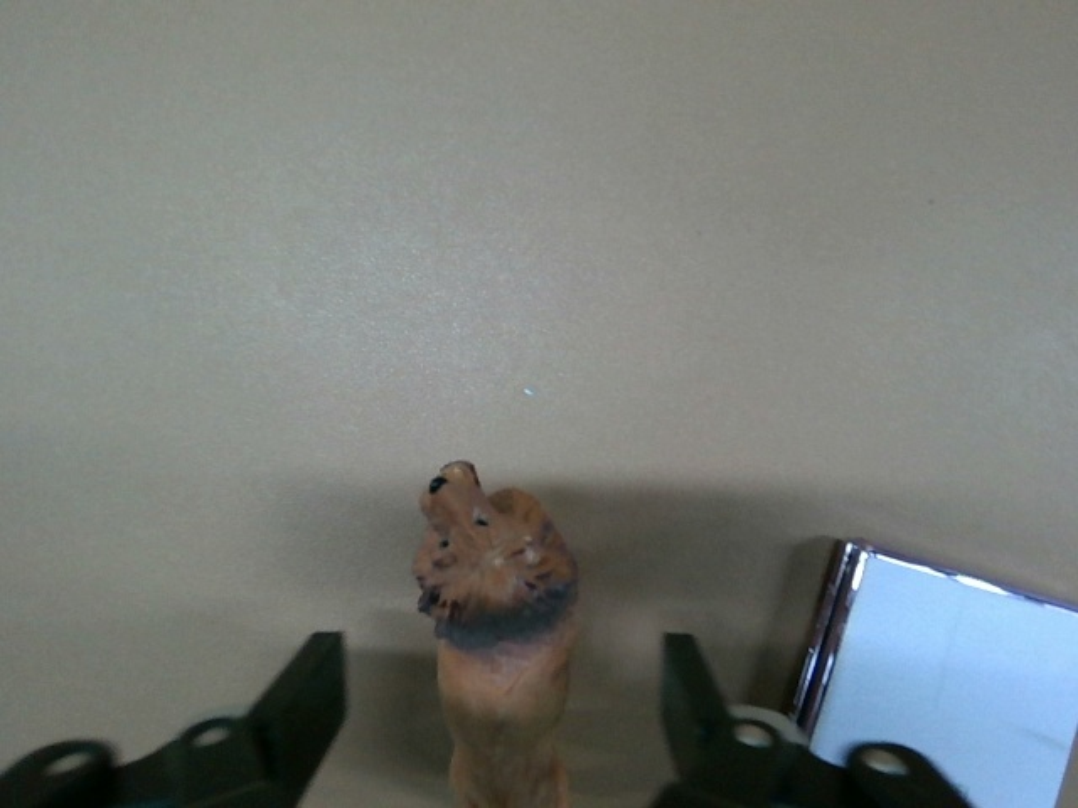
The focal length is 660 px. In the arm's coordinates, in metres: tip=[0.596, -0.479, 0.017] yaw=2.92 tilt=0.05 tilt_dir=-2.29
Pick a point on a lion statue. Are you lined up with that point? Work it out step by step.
Lion statue: pixel (497, 628)
Going straight down, the gripper lands at: (503, 657)
Offset right in the picture ≈ 0.001 m
Offset up in the picture ≈ 0.023 m
Picture right, in the arm's axes = (cos(yaw), sin(yaw)) = (cos(2.92), sin(2.92)) = (-0.976, 0.220)
Picture up, in the arm's axes = (-sin(yaw), cos(yaw)) = (-0.220, -0.976)
Move = offset right × picture right + offset up × picture up = 0.001 × (-0.976, 0.220) + 0.023 × (-0.220, -0.976) = (-0.006, -0.022) m
Target = tip + move = (0.596, -0.479) + (-0.006, -0.022) = (0.590, -0.501) m
Distance to move = √((-0.006)² + (-0.022)²) = 0.023 m
Lined up (within 0.02 m)? 0.023 ≥ 0.02, so no
